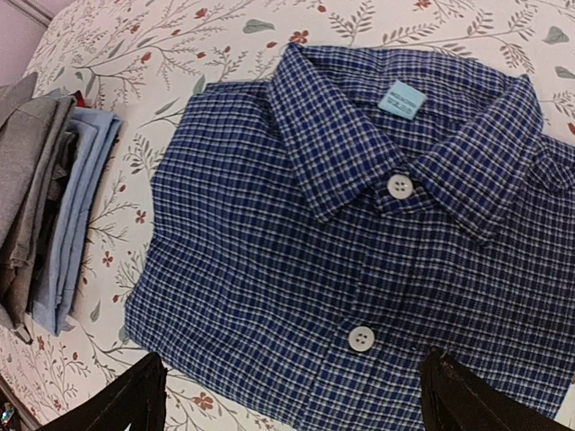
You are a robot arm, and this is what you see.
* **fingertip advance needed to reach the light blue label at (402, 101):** 9.5 cm
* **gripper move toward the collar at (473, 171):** Right: 8.8 cm, then up: 5.1 cm, then forward: 6.2 cm
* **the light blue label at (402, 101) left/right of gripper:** Right
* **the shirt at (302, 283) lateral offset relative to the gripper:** Right: 0.5 cm
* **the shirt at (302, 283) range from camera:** 15.3 cm
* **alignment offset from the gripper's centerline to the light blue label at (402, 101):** Right: 5.8 cm, then up: 7.8 cm
